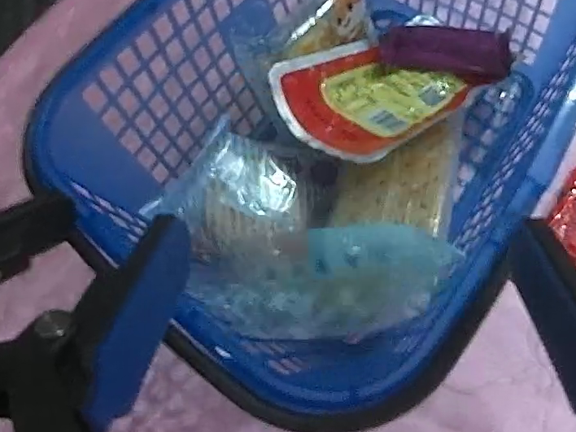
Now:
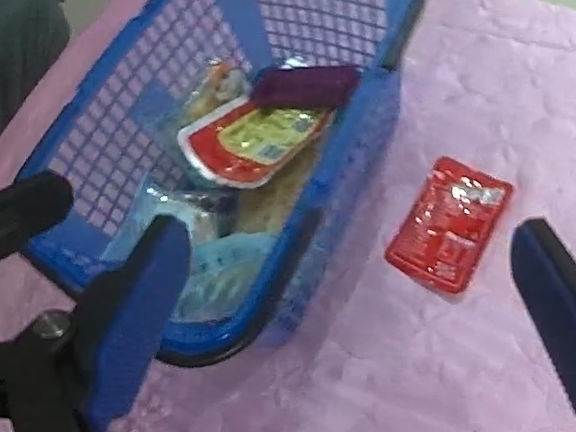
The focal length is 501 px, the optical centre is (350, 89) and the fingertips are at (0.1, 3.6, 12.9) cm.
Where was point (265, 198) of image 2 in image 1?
[375, 175]
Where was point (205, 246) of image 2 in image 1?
[321, 234]
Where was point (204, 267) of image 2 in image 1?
[321, 266]
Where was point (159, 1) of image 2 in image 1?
out of view
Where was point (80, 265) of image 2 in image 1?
[114, 221]
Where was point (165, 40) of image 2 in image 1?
out of view
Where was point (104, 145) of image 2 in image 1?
[178, 62]
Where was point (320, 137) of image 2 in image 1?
[454, 115]
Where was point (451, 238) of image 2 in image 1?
out of view
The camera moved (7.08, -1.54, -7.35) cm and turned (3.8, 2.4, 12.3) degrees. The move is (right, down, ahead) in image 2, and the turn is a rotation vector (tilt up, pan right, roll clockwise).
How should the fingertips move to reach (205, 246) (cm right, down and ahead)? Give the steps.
In image 1: (321, 234)
Lens distortion: too large to triangulate
Estimated depth ~ 23.0 cm
Right of the camera ~ -7.1 cm
Down from the camera ~ 7.7 cm
Offset = (right, down, depth) - fingertips = (-7.1, 7.7, 23.0) - (0.1, 3.6, 12.9) = (-7.2, 4.1, 10.1) cm
If I closed now, would that point be between the fingertips? no
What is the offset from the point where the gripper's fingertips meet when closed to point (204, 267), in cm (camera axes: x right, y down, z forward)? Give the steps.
In image 1: (321, 266)
Lens distortion: too large to triangulate
Estimated depth ~ 22.2 cm
Right of the camera ~ -7.0 cm
Down from the camera ~ 8.5 cm
Offset = (right, down, depth) - fingertips = (-7.0, 8.5, 22.2) - (0.1, 3.6, 12.9) = (-7.1, 4.9, 9.3) cm
If I closed now, would that point be between the fingertips? no
